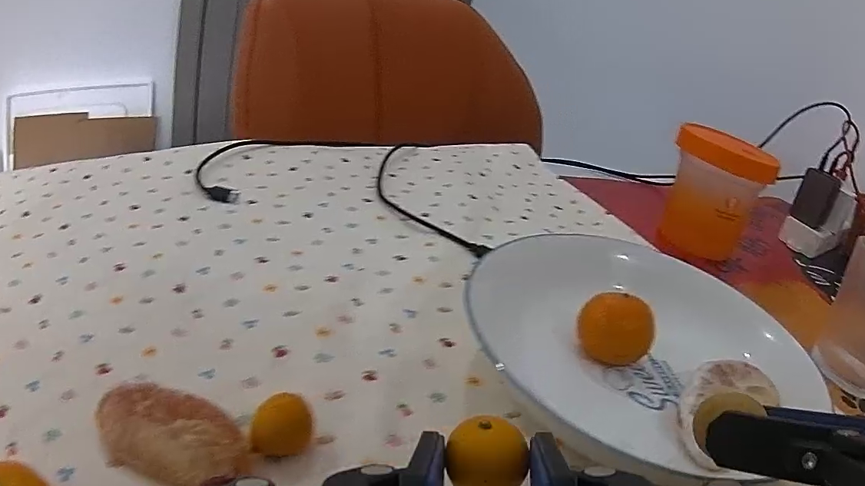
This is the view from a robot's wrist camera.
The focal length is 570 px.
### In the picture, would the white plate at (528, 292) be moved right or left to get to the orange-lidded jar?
right

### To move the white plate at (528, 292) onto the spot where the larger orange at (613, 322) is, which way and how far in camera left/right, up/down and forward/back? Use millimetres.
44 millimetres right / 17 millimetres down / 26 millimetres back

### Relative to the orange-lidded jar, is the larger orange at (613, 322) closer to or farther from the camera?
closer

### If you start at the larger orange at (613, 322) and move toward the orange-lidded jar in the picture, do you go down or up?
up

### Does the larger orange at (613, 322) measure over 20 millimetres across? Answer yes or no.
yes

